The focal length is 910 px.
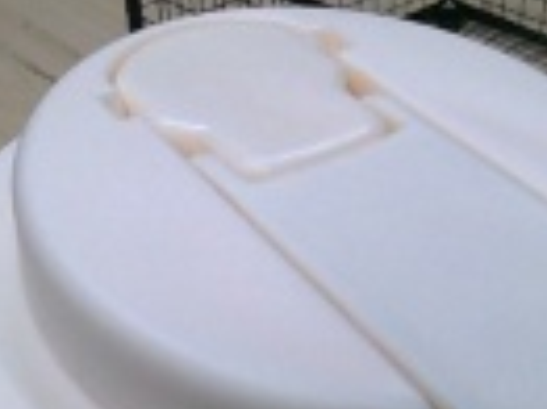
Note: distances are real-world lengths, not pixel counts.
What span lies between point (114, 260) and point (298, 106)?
31 mm

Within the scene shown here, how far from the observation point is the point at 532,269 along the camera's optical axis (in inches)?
3.26

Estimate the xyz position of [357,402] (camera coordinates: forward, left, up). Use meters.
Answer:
(0.070, -0.006, -0.015)

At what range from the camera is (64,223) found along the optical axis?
85 millimetres

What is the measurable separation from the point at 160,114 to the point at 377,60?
0.024 m

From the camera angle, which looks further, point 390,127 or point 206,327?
point 390,127

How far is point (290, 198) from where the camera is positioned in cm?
8.9

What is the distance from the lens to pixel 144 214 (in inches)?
3.40

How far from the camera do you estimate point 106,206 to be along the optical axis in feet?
0.285

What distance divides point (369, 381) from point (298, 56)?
4.2cm

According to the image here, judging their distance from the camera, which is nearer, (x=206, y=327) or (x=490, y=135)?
(x=206, y=327)

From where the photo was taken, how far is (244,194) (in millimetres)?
90

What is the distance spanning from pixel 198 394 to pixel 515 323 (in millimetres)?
28

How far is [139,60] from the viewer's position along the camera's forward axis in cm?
10.7

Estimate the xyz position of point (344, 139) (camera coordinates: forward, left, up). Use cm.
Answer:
(9.7, -0.7, 0.7)

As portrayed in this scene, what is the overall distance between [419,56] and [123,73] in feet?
0.114

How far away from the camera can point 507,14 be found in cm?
51.7

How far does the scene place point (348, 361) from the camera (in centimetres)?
7.3

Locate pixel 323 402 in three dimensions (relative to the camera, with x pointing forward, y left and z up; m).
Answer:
(0.070, -0.004, -0.015)

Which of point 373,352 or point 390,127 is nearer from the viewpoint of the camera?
point 373,352
